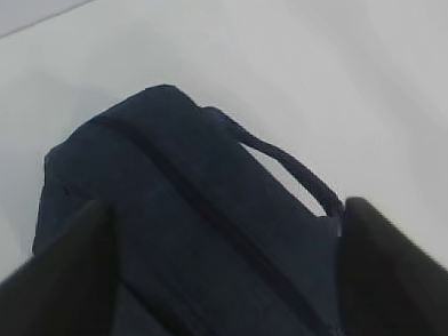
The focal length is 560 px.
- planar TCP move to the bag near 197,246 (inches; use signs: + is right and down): (-0.7, +5.6)
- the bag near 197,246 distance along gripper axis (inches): 7.5
